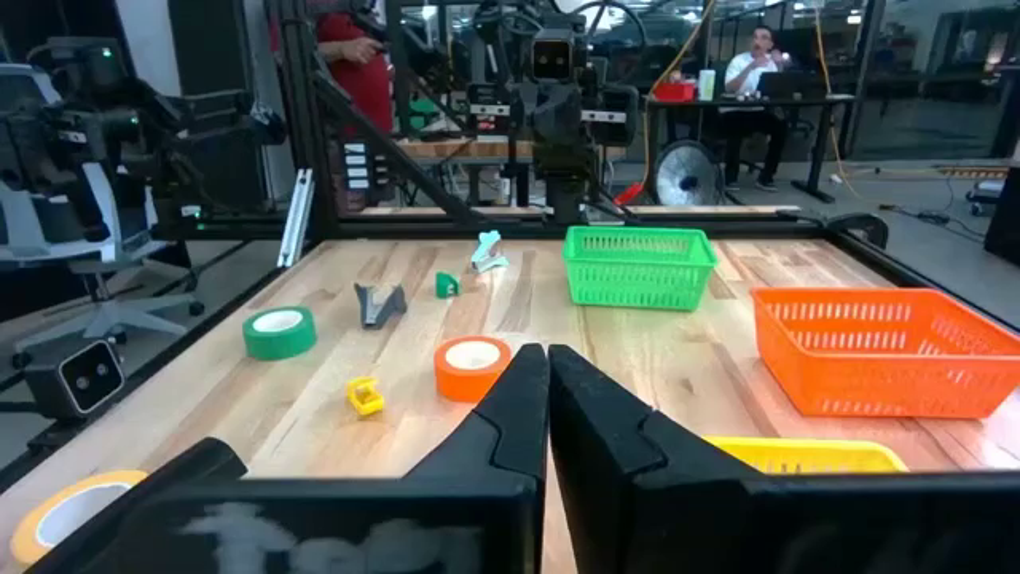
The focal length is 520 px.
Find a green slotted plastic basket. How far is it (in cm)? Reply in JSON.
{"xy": [635, 265], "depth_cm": 50.8}
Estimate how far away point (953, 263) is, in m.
2.787
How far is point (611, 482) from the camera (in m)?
0.067
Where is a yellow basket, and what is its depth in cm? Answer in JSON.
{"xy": [776, 455], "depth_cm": 25.5}
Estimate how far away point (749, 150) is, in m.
3.916
